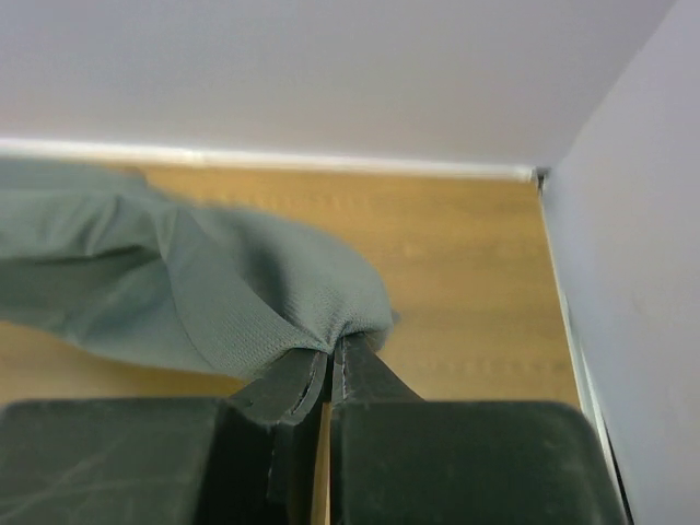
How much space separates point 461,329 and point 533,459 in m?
0.54

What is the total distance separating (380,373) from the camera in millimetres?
90

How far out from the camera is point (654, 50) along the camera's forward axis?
462mm

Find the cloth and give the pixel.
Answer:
(263,295)

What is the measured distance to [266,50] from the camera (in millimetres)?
491

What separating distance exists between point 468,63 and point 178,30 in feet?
1.08

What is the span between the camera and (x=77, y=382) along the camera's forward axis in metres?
0.49

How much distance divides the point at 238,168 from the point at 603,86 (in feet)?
1.63

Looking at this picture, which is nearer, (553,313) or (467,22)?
(467,22)

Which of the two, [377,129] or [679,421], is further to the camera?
[377,129]

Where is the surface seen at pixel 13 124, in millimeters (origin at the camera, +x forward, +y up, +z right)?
(596, 197, -472)

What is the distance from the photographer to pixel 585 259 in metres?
0.58

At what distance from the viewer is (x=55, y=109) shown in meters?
0.57

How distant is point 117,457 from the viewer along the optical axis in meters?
0.03

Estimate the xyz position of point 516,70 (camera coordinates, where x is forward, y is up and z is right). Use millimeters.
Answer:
(512, 233, 197)

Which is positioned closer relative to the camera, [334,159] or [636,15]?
[636,15]

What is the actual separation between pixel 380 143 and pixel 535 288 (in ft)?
0.97

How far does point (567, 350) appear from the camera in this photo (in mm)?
543
